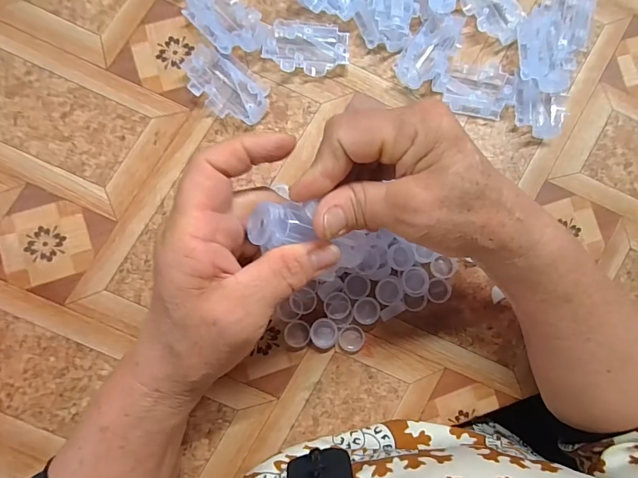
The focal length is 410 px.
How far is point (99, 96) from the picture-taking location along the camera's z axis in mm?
355

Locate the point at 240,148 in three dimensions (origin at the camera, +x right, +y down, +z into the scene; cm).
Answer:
(-3.6, -4.3, 20.9)

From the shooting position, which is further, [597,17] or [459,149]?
[597,17]

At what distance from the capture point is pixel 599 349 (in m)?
0.225

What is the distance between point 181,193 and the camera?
0.205 meters

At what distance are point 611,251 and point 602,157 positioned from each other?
0.083 m

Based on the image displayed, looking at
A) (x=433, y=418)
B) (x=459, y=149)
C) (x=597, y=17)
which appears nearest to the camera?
(x=459, y=149)

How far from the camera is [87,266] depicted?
0.336 m

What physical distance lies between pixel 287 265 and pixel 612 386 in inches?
8.65

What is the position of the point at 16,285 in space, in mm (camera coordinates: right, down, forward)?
(-221, 37, 339)

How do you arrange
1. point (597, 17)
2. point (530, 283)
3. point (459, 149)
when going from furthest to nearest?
point (597, 17)
point (530, 283)
point (459, 149)

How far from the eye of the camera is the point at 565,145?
32.8 centimetres

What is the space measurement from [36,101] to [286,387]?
294mm

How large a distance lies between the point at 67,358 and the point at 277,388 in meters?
0.156

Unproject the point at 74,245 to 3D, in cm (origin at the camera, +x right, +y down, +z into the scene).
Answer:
(-18.1, 0.7, 34.0)

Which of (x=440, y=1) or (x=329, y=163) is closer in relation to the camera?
(x=329, y=163)

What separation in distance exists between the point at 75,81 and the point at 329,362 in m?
0.296

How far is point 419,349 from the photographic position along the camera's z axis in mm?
312

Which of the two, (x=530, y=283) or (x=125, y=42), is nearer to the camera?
(x=530, y=283)

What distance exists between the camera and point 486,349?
309 mm

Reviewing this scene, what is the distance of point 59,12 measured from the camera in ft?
1.198

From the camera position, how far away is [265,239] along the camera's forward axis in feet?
0.721

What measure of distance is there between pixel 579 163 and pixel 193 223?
0.315 m
